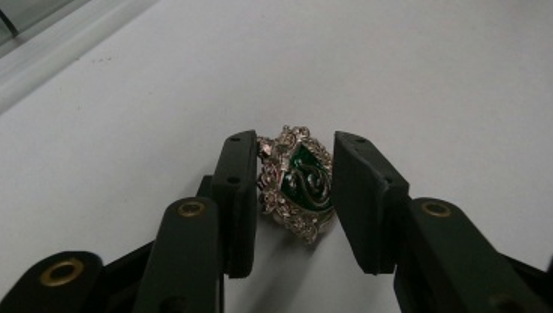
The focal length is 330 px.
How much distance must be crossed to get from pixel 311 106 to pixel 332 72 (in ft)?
0.07

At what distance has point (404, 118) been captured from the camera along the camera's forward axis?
0.448 feet

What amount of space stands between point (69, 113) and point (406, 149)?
0.436ft

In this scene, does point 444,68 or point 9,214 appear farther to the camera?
point 444,68

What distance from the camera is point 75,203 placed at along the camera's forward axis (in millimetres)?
110

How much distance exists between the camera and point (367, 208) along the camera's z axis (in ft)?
0.26

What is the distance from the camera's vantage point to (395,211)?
74 mm

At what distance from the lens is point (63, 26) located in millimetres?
143

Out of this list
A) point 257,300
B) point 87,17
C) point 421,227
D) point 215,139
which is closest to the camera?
point 421,227

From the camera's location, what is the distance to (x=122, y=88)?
13.2 cm

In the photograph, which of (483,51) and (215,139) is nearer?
(215,139)

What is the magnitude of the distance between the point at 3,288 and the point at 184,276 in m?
0.08

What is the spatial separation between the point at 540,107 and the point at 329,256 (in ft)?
0.39

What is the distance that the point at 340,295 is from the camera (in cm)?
10.6

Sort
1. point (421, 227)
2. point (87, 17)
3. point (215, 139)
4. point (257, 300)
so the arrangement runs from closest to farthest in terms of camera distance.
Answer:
point (421, 227) < point (257, 300) < point (215, 139) < point (87, 17)

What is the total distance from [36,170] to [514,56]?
0.696 ft

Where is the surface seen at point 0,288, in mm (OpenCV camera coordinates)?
(-84, 40, 98)

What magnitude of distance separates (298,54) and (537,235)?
0.382 ft

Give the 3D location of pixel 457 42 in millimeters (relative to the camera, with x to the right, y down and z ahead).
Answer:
(88, -55, 159)

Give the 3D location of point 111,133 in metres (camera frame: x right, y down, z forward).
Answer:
(-0.063, -0.009, 0.123)

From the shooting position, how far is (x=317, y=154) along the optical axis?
0.11m

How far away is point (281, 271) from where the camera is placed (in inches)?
4.23
